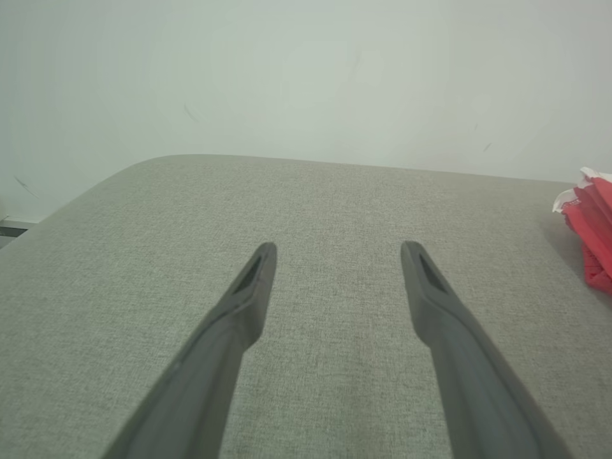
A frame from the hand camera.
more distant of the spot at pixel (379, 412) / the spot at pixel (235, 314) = The spot at pixel (379, 412)
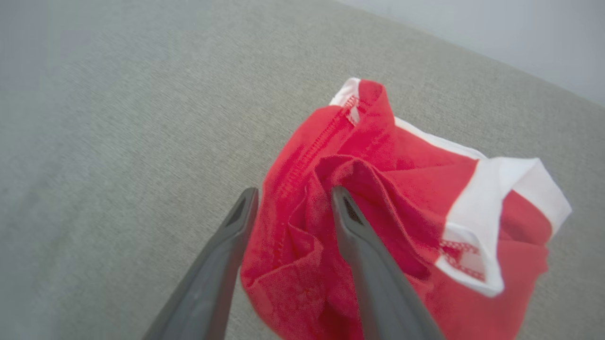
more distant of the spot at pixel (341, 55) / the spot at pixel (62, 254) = The spot at pixel (341, 55)
